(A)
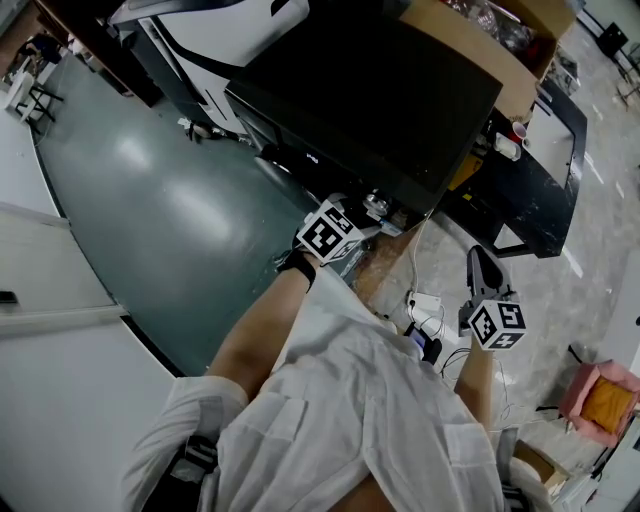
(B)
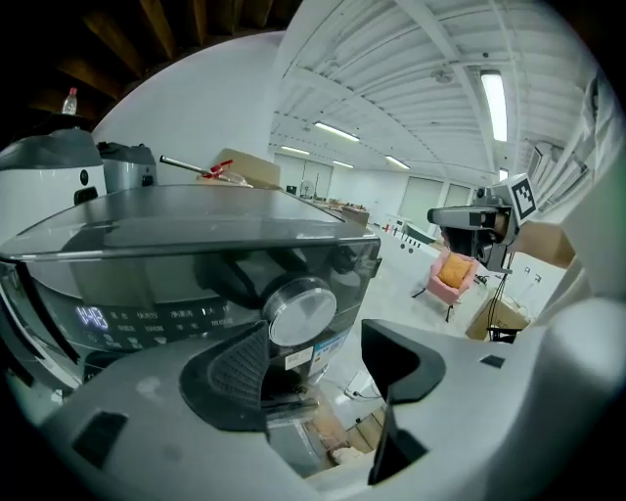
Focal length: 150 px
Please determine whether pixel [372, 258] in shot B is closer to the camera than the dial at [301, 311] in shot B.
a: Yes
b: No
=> b
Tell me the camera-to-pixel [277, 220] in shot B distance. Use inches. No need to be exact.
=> 6 inches.
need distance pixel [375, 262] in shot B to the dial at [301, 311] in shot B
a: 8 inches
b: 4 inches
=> b
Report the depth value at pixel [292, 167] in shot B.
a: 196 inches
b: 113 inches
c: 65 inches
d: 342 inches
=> a
